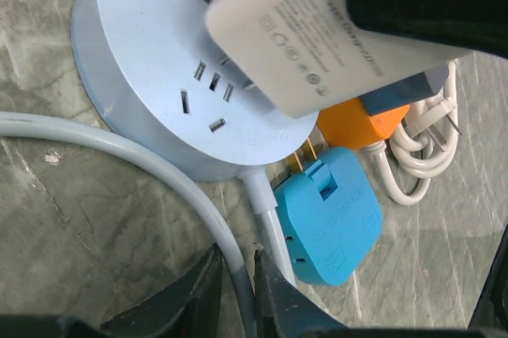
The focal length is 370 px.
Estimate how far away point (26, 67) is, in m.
0.119
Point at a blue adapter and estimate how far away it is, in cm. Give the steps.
Position in the image: (330, 210)
Opposite edges: (315, 161), (348, 278)
Size in the image = √((348 − 315)² + (278 − 161)²) = 122 px
Physical size ≈ 6.0 cm
Depth = focal length × physical size ÷ size in the image = 370 × 6.0 ÷ 122 = 18.2 cm
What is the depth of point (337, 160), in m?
0.188
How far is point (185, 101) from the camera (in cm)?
12.1
